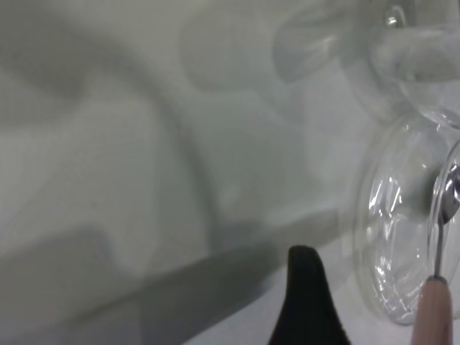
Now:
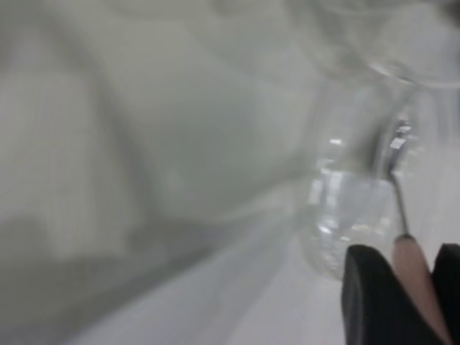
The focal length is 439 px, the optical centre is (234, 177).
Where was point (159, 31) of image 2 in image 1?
[234, 97]
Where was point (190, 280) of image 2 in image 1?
[255, 317]
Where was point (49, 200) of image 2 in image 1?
[143, 245]
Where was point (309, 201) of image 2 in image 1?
[363, 245]
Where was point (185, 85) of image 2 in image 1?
[254, 142]
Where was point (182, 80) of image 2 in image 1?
[252, 137]
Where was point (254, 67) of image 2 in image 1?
[314, 121]
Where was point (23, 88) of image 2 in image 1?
[128, 154]
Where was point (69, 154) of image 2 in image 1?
[160, 206]
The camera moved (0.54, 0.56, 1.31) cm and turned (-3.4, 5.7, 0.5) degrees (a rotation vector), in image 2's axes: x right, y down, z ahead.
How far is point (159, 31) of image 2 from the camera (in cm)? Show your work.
In image 1: (234, 97)
Lens distortion: small
With the camera's turn undone = (234, 97) rotated by (3.4, -5.7, -0.5) degrees = (189, 69)
Shift in y = 69 - 31 = 38 px
Pixels from centre = 69 - 177 = -108 px
Depth = (focal length * move down - pixels from centre * move ahead) / shift = (439 * 0.56 - (-108) * 1.31) / 38 = (245.84 - (-141.48)) / 38 = 387.32 / 38 = 10.2 cm
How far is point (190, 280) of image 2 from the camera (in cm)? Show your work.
In image 1: (255, 317)
Lens distortion: small
With the camera's turn undone = (255, 317) rotated by (3.4, -5.7, -0.5) degrees = (212, 289)
Shift in x = 212 - 190 = 22 px
Pixels from centre = 212 - 234 = -22 px
Depth = (focal length * move right - pixels from centre * move ahead) / shift = (439 * 0.54 - (-22) * 1.31) / 22 = (237.06 - (-28.82)) / 22 = 265.88 / 22 = 12.1 cm
